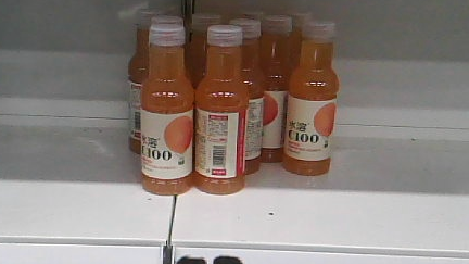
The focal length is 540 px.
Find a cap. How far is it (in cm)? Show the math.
Position in the image: (222, 35)
Edge pixels: (207, 35), (241, 35)
Span in the image = 241 - 207 = 34 px
Physical span ≈ 3.7 cm
Depth = focal length × physical span / span in the image = 540 × 3.7 / 34 = 58.8 cm
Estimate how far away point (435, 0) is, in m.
0.78
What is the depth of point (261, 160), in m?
0.74
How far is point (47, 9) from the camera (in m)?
0.79
